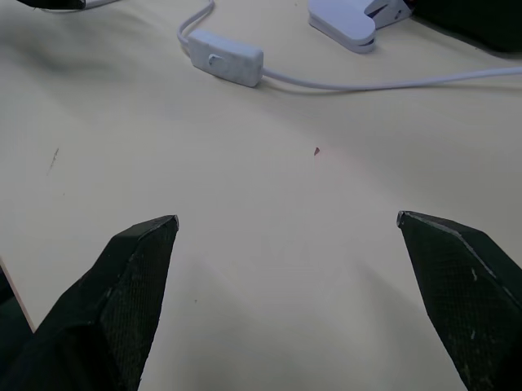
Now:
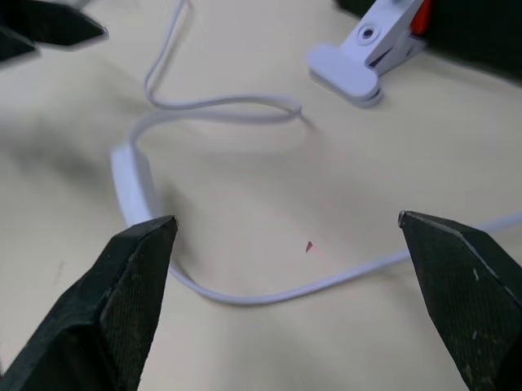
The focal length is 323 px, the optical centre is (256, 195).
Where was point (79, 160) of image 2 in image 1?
[64, 62]
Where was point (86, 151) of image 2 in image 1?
[73, 55]
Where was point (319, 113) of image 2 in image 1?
[318, 52]
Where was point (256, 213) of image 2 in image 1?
[261, 122]
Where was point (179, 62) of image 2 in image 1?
out of view
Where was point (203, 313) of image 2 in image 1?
[212, 197]
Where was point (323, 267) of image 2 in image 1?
[328, 168]
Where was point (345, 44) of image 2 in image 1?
out of view
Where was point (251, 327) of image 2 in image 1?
[263, 209]
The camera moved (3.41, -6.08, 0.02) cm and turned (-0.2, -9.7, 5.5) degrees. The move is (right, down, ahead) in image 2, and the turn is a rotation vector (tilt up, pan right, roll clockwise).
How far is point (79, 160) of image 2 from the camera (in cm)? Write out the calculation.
Match in image 1: (64, 62)
Lens distortion: small
Without the rotation = (64, 62) rotated by (0.2, 9.7, -5.5) degrees = (121, 87)
Shift in y = 87 − 160 = -73 px
Pixels from centre = 87 − 195 = -108 px
Depth = (focal length × move down − pixels from centre × move ahead) / shift = (323 × (-6.08) − (-108) × 0.02) / (-73) = (-1963.84 − (-2.16)) / (-73) = -1961.68 / (-73) = 26.9 cm
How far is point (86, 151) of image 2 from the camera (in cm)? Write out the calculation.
Match in image 1: (73, 55)
Lens distortion: small
Without the rotation = (73, 55) rotated by (0.2, 9.7, -5.5) degrees = (128, 79)
Shift in y = 79 − 151 = -72 px
Pixels from centre = 79 − 195 = -116 px
Depth = (focal length × move down − pixels from centre × move ahead) / shift = (323 × (-6.08) − (-116) × 0.02) / (-72) = (-1963.84 − (-2.32)) / (-72) = -1961.52 / (-72) = 27.2 cm
